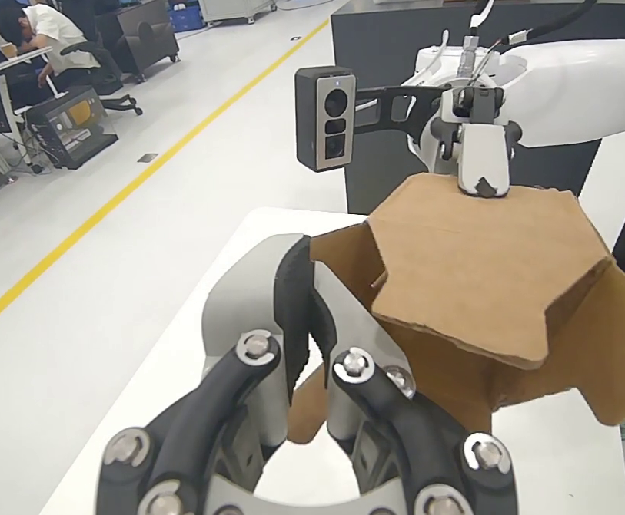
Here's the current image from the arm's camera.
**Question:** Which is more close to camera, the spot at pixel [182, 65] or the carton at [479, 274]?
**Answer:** The carton at [479, 274]

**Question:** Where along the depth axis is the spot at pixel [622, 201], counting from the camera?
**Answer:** About 1.65 metres

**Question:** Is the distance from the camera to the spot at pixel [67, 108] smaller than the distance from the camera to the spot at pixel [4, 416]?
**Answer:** No

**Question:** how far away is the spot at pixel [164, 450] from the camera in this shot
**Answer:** About 0.07 metres

